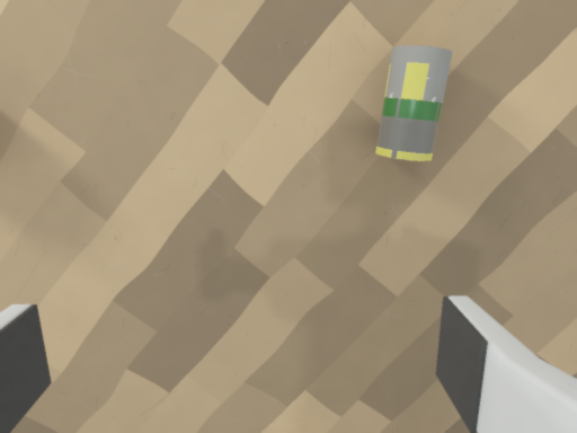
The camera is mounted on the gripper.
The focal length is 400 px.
(1) In the tool frame, what is the left/right and up/down move toward the battery (inches)?
Solution: 3.3 right; 2.5 up
(2) Estimate the left/right move needed to align the gripper with pixel (196, 38). Measure in inches.
Solution: 1.5 left
(3) Does the extended centerline of the gripper come within 2 inches of pixel (441, 182)? True or false?
Solution: False
(4) How far laterally do the gripper fingers have to travel to be aligned with pixel (275, 55) (inches)?
Solution: 0.3 right
(5) Need the vertical delta between the gripper's pointing axis and pixel (196, 38) in gripper coordinates. Measure in inches.
Solution: 4.0 up
(6) Up-down offset from the TCP line to pixel (275, 55), per the wrist camera (inches)?
Solution: 3.6 up
